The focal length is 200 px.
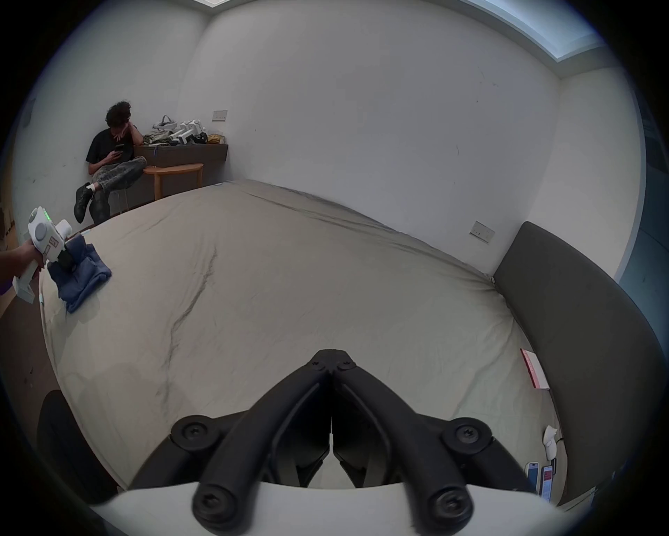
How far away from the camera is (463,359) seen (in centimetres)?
45.9

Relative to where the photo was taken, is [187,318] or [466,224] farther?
[466,224]

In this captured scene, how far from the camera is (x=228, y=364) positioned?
0.30 m

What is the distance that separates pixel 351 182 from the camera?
119.7cm

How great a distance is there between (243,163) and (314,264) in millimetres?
1242

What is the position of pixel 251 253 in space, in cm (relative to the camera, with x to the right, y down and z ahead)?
(-26.4, -4.7, 59.3)

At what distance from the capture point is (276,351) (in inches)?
13.97

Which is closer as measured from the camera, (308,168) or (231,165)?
(308,168)

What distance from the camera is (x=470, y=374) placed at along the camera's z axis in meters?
0.41

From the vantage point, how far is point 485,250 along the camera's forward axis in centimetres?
111.9

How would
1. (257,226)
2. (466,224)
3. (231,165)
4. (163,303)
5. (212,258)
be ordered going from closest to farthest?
(163,303) → (212,258) → (257,226) → (466,224) → (231,165)

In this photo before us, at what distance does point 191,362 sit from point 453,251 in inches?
57.17

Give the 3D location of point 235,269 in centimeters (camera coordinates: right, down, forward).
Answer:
(-27.6, 0.5, 50.7)

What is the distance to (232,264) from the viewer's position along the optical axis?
52.2 cm

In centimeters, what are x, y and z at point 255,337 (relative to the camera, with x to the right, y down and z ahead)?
(-16.1, 14.0, 36.7)

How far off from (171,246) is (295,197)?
0.85m

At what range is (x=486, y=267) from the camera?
116.2cm

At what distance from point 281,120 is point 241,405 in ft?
5.02

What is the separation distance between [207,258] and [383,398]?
0.60 meters

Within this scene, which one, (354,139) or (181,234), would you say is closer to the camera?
(181,234)

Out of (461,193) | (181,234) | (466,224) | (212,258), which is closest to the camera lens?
(212,258)

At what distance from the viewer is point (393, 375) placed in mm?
379

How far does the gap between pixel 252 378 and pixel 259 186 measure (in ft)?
4.14
